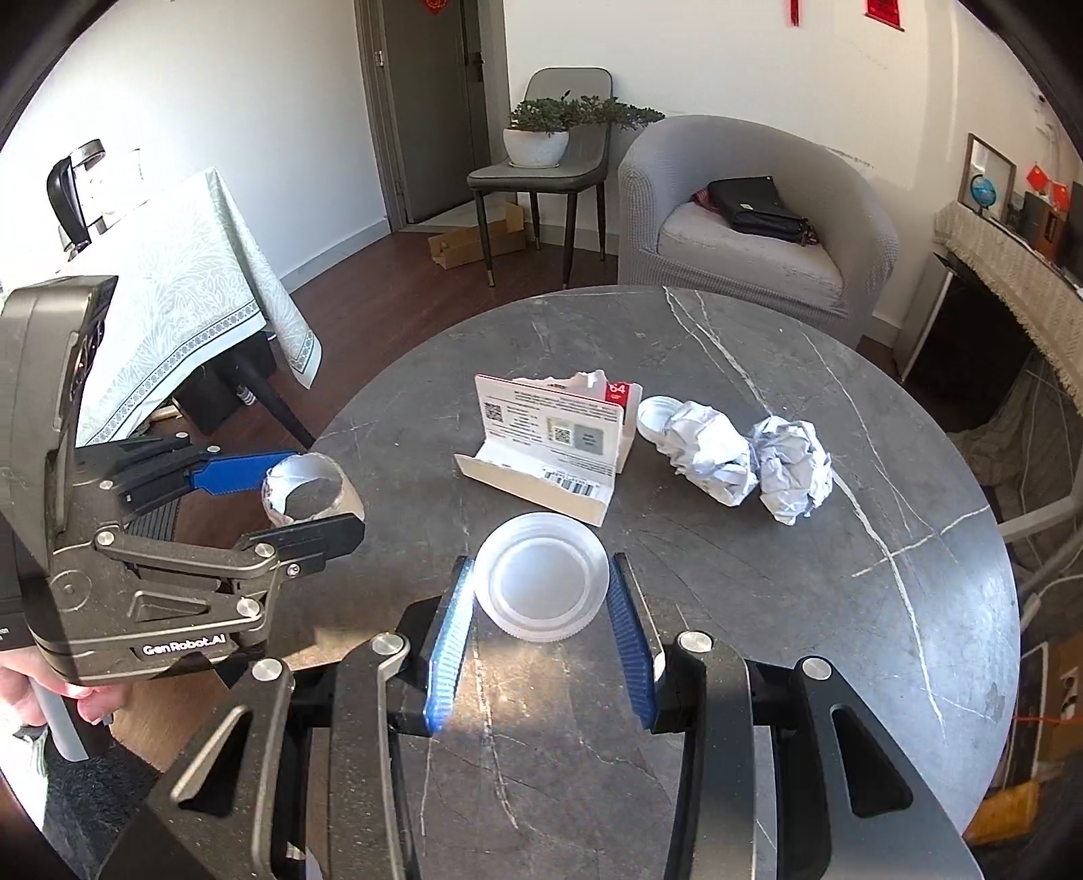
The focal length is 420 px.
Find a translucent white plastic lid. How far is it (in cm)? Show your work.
Pixel: (539, 583)
Endpoints: (487, 538), (595, 614)
Apparent span = sqrt((595 - 487)**2 + (614 - 538)**2) = 132 px
Real span ~ 3.9 cm
Distance = focal length * real span / apparent span = 420 * 3.9 / 132 = 12.4 cm
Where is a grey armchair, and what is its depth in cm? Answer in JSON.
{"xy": [739, 258], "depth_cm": 81.3}
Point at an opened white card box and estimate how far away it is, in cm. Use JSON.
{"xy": [552, 444], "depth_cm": 20.2}
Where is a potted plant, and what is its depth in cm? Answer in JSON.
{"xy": [542, 139], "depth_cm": 103.9}
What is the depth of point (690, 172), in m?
0.975
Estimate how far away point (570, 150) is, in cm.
117.6
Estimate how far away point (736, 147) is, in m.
0.940
